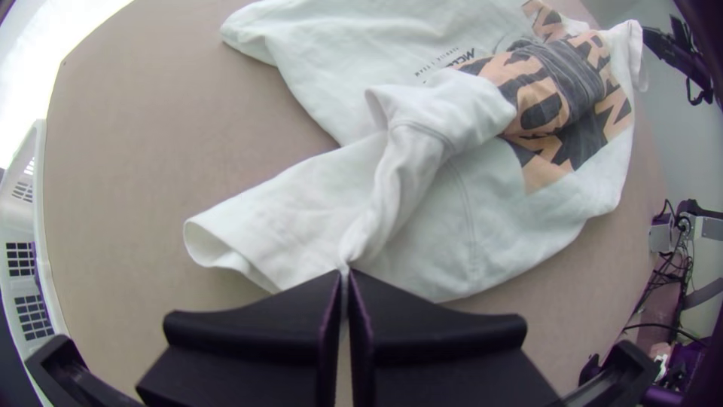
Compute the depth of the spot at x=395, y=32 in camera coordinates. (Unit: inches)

7 inches

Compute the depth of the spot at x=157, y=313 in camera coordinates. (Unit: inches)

6 inches

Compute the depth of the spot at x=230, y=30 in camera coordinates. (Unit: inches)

7 inches

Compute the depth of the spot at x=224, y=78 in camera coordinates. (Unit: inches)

7 inches

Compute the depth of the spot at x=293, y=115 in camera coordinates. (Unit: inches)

7 inches

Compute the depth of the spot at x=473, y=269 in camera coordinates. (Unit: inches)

6 inches

